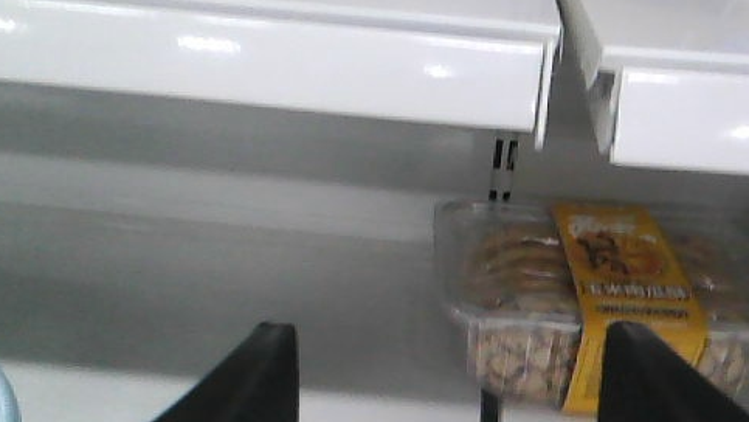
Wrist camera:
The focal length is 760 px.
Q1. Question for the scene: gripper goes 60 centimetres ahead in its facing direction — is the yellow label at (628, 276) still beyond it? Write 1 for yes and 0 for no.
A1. 0

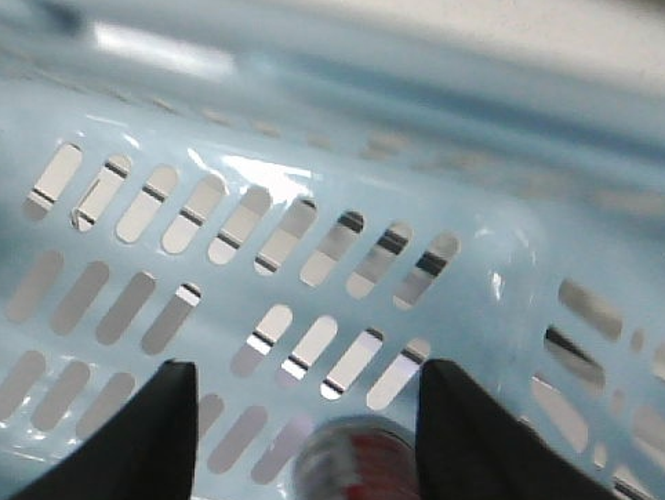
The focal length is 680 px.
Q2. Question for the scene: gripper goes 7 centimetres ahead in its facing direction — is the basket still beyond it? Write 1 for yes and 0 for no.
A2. 1

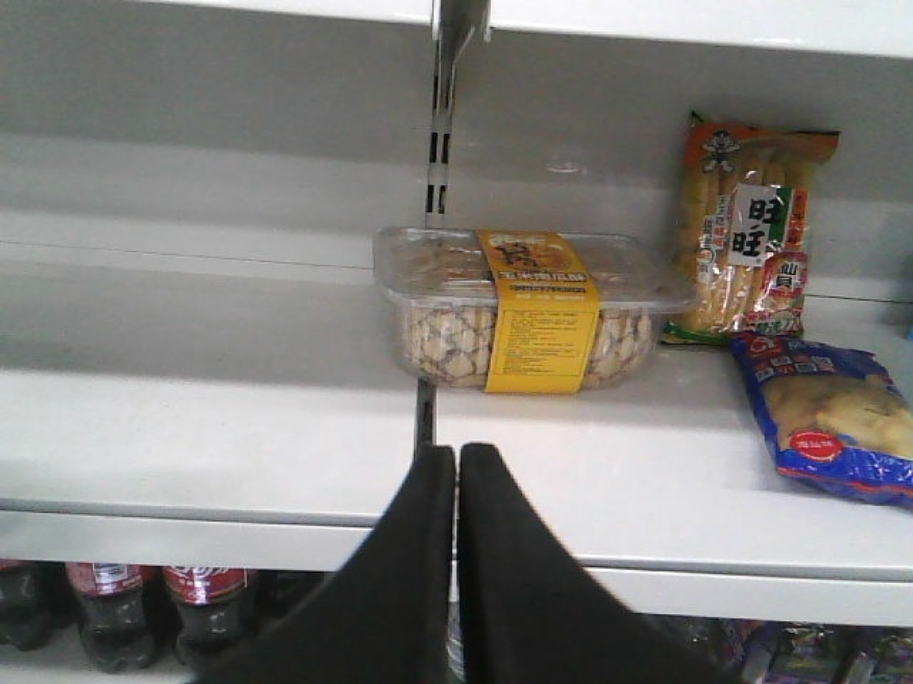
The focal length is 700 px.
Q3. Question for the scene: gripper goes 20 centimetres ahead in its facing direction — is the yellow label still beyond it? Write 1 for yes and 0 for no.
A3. 1

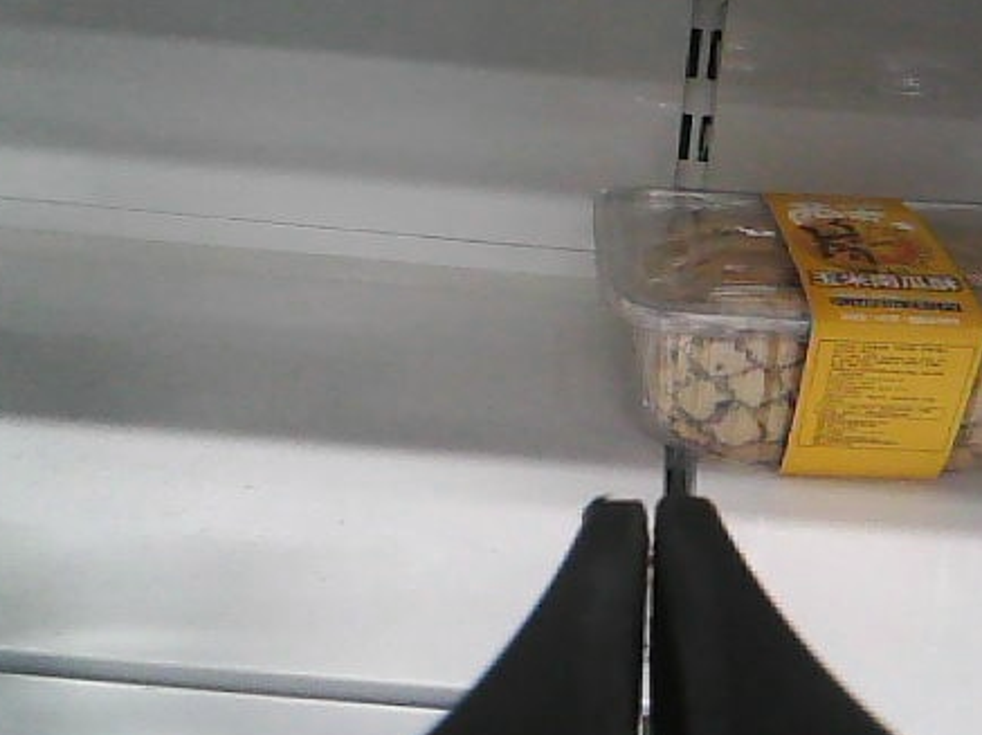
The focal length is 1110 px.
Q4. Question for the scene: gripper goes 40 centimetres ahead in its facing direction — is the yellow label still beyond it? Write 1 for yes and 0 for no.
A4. 0

